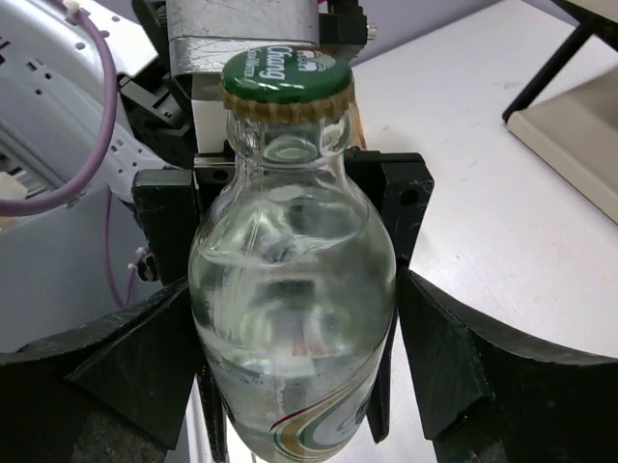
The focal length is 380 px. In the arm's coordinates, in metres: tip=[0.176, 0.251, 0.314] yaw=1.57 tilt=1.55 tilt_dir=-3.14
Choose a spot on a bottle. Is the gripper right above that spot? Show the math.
Bottle: pixel (293, 259)
Spot straight below the gripper: (398, 431)
Gap right in the picture ≈ 0.015 m (measured parallel to the ground, though from here the point appears left of the landing spot)
Gap up in the picture ≈ -0.028 m (measured parallel to the ground, though from here the point appears above the landing spot)
Picture right, in the arm's axes = (cos(yaw), sin(yaw)) = (cos(1.57), sin(1.57)) = (0.001, 1.000)
Picture up, in the arm's axes = (-sin(yaw), cos(yaw)) = (-1.000, 0.001)
Move = gap right × picture right + gap up × picture up = 0.015 × (0.001, 1.000) + (-0.028) × (-1.000, 0.001) = (0.028, 0.015) m
New position = tip + move = (0.176, 0.251) + (0.028, 0.015) = (0.204, 0.266) m
Distance to move = √(0.028² + 0.015²) = 0.032 m
Lined up (within 0.02 m)? 0.032 ≥ 0.02, so no
